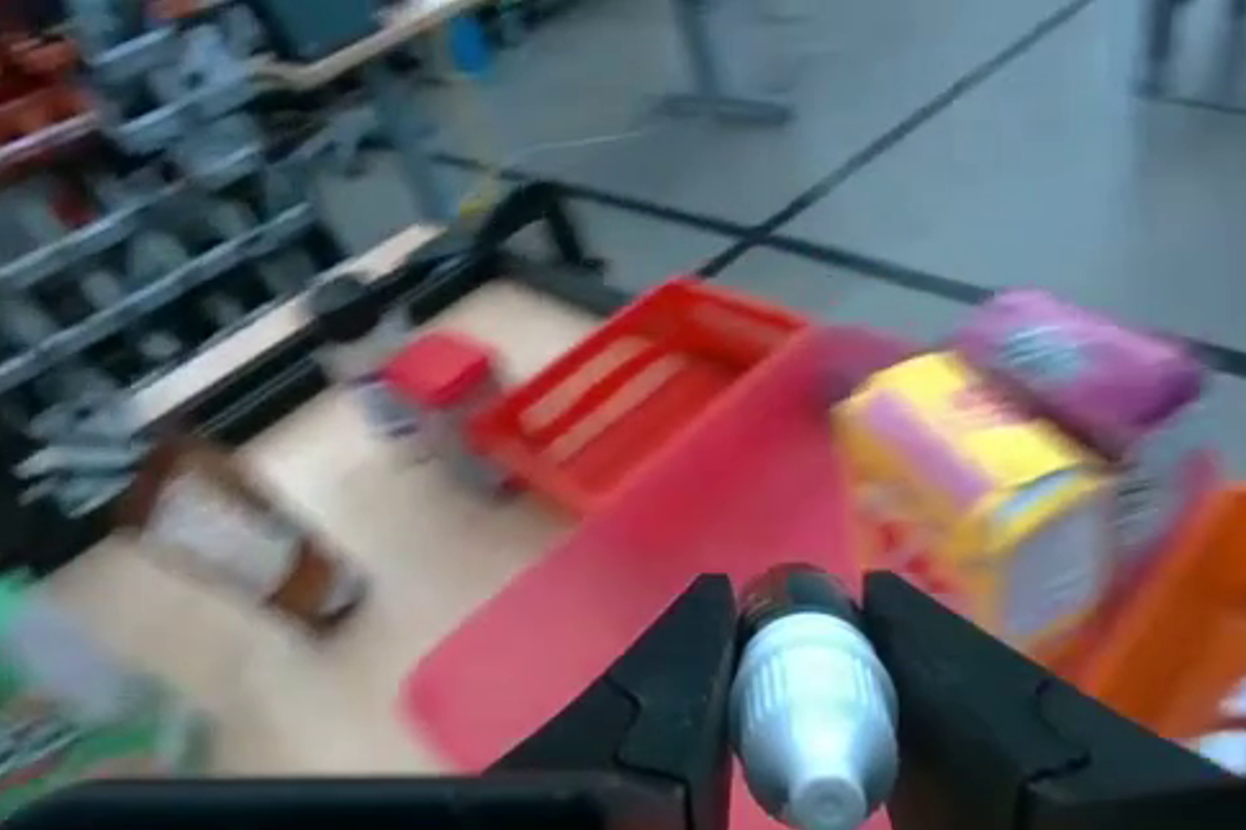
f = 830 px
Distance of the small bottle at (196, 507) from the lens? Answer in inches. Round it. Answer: 15 inches.
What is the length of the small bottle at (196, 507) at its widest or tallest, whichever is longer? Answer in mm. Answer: I make the small bottle at (196, 507) about 120 millimeters.
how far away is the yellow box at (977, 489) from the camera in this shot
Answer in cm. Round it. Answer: Approximately 22 centimeters.
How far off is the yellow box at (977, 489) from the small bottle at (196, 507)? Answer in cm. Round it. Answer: Best guess: 34 centimeters.
